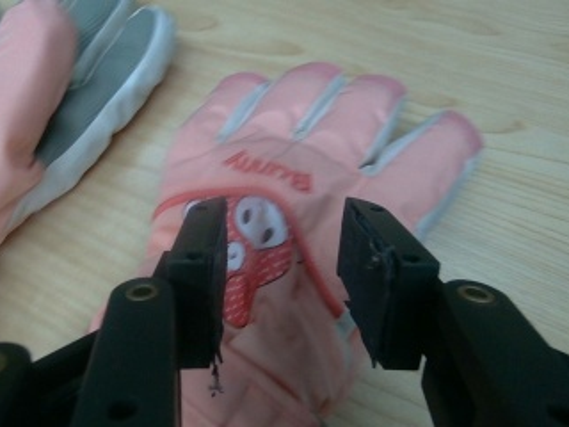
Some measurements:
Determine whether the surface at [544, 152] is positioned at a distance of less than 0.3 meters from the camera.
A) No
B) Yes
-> B)
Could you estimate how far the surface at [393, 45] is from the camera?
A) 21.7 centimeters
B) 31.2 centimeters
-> A)
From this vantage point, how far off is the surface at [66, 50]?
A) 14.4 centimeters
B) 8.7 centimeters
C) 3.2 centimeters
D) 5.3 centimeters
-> A)
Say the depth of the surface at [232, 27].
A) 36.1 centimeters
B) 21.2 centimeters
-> B)
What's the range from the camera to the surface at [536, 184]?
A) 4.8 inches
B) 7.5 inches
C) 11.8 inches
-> B)
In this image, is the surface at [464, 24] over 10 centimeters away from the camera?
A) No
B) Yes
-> B)
